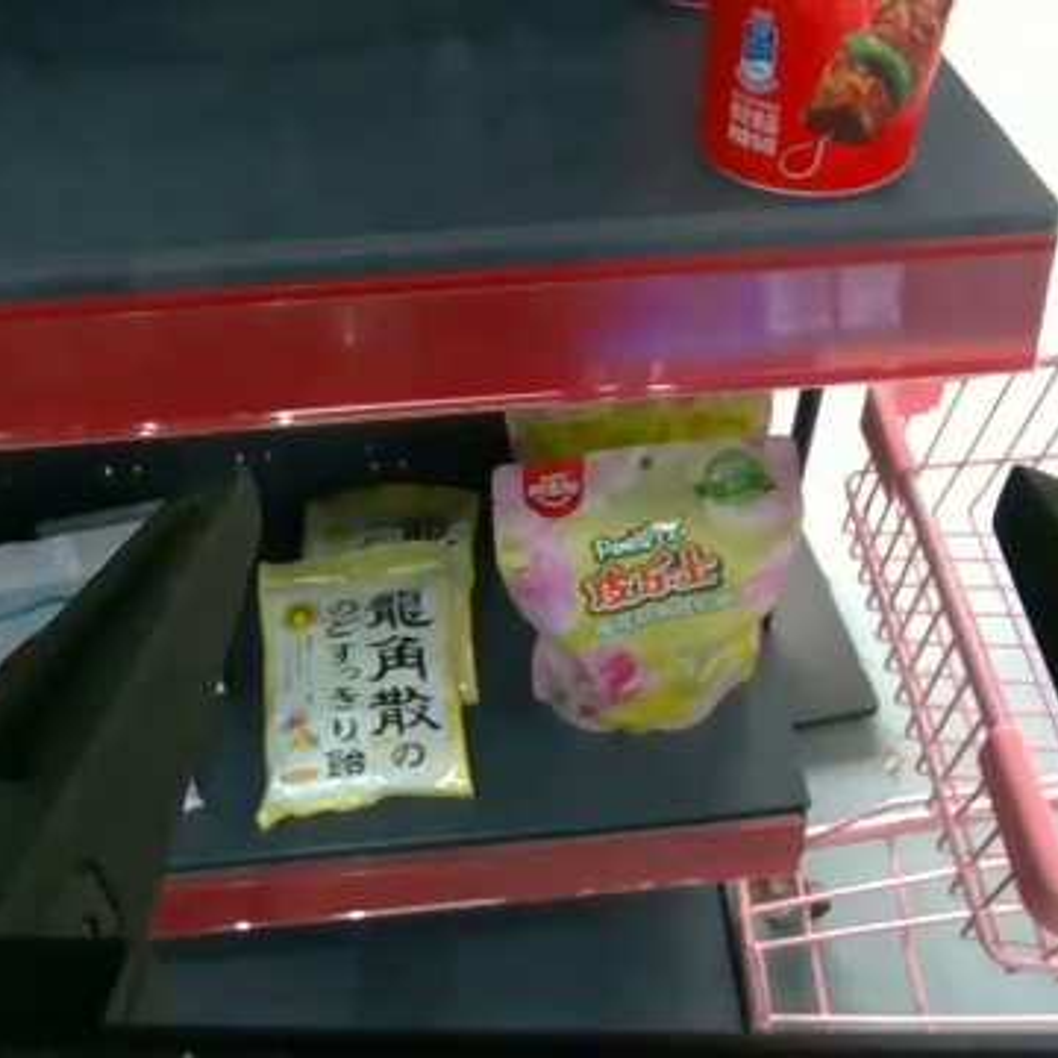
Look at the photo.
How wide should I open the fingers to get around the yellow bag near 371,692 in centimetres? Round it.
13cm
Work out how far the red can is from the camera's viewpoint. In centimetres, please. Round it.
27cm
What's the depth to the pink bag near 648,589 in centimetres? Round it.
56cm
